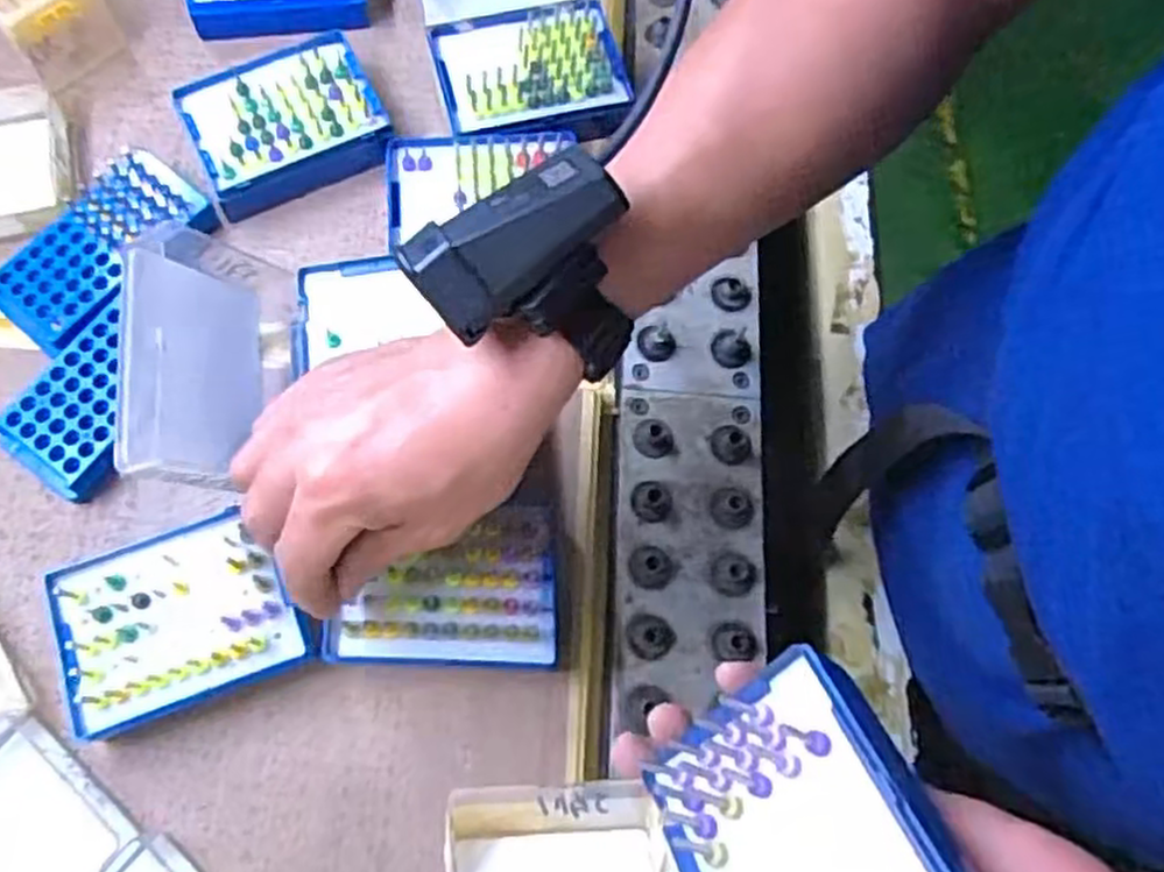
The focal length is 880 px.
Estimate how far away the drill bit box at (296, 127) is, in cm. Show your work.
Edge pixels: (198, 157), (375, 87)
Real size ≈ 10.9 cm
Size in pixels = √((375 - 198)² + (157 - 87)²) = 190 px
Depth = focal length · real size / size in pixels = 880 · 10.9 / 190 = 50.5 cm
